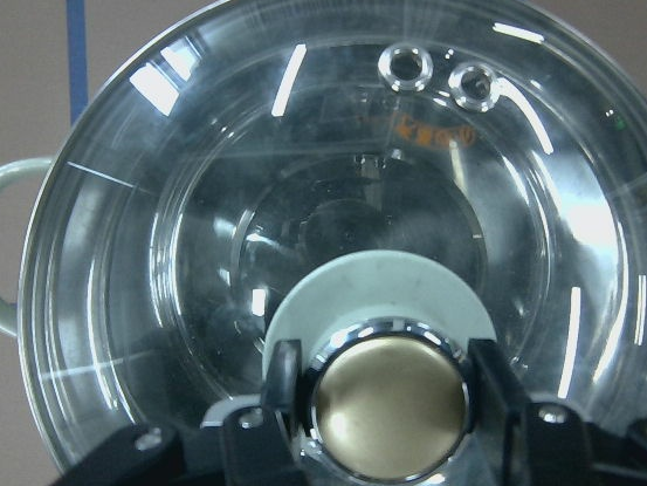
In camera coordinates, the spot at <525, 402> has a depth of 4.5 in.
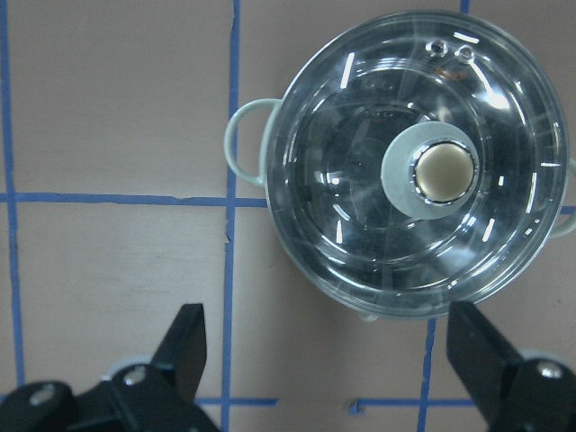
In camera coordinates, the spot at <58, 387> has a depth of 3.8 in.
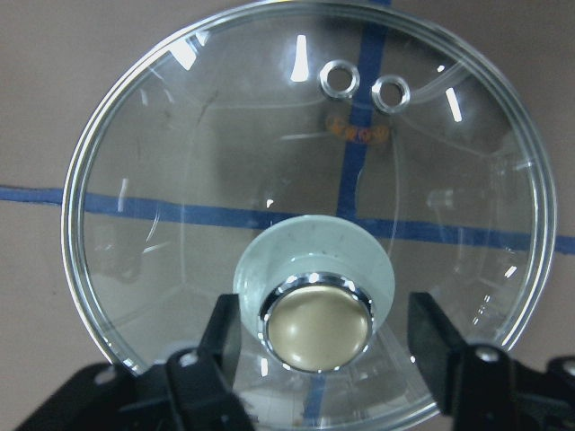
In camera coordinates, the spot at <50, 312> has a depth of 8.9 in.
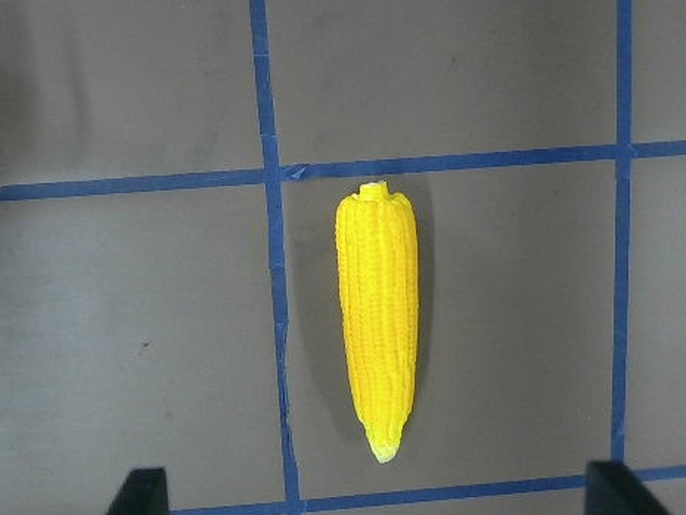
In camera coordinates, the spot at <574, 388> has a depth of 20.0 in.
